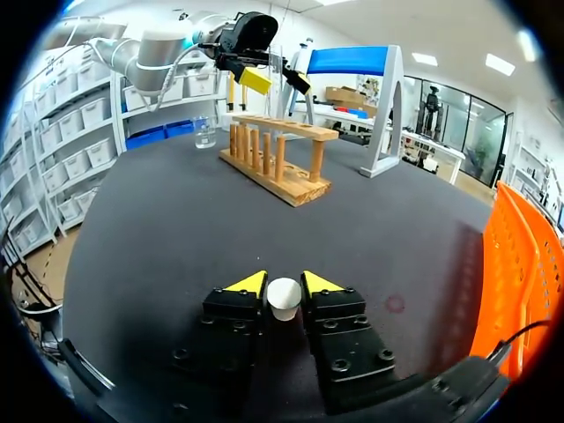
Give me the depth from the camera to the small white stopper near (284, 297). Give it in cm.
roughly 9.5cm
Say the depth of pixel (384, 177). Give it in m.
roughly 0.314m
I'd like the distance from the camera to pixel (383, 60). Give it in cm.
roughly 23.5cm
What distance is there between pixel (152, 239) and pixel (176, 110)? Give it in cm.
roughly 234.1cm
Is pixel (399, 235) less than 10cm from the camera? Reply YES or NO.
NO
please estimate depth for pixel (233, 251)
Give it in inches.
roughly 6.2in
